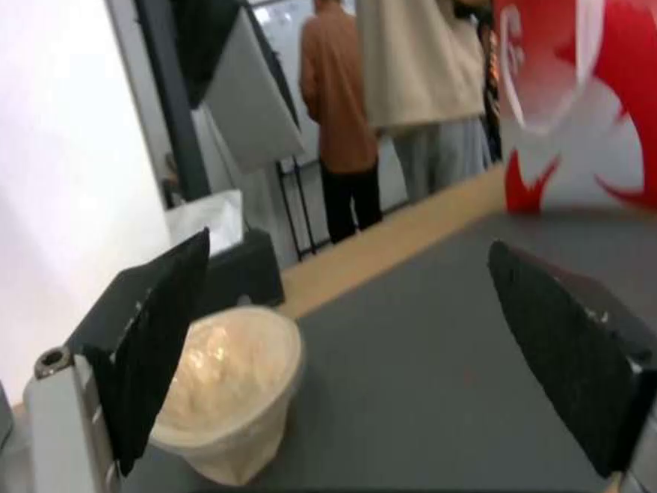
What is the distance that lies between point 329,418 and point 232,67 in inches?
65.18

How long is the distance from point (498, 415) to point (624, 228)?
33.1cm

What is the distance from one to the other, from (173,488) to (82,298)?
1.529 ft

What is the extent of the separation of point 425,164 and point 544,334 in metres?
1.259

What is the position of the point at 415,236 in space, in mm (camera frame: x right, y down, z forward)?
(172, -16, 720)

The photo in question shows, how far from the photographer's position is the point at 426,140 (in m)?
1.275

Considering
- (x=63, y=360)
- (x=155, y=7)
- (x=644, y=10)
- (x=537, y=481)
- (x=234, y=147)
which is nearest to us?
(x=63, y=360)

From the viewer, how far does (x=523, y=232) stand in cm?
56.6

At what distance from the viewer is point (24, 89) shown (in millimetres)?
592

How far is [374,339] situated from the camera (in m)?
0.435

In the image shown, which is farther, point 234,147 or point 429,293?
point 234,147

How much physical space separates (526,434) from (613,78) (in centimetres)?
37.0

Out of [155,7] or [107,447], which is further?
[155,7]

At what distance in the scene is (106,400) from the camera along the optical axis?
0.252 feet

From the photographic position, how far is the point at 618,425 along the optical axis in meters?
0.079

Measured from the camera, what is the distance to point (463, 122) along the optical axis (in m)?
1.223

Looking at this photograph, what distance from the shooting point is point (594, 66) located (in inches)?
17.71

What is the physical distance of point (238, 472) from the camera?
0.956 feet

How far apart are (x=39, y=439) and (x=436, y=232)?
69.6 cm

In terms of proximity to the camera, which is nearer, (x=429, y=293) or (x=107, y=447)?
(x=107, y=447)

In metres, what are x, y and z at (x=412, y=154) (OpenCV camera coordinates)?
(0.306, -0.252, 1.335)

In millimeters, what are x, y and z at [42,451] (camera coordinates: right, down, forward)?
(-49, 26, 59)

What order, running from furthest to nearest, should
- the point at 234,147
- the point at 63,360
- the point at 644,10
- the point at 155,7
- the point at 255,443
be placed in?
1. the point at 234,147
2. the point at 155,7
3. the point at 644,10
4. the point at 255,443
5. the point at 63,360
